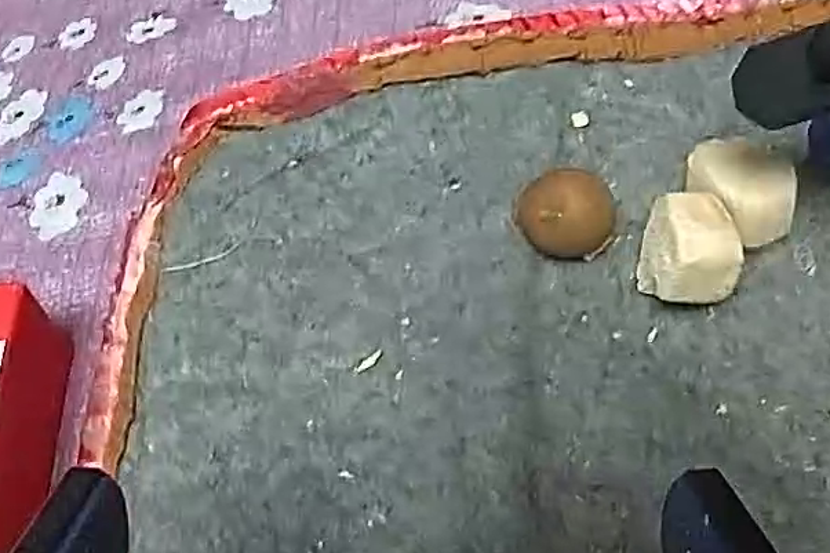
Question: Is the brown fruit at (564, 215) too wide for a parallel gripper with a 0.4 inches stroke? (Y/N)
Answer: Y

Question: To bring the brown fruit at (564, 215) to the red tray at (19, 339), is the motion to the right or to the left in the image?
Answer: left

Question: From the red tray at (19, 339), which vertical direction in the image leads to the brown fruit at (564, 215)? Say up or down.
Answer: up

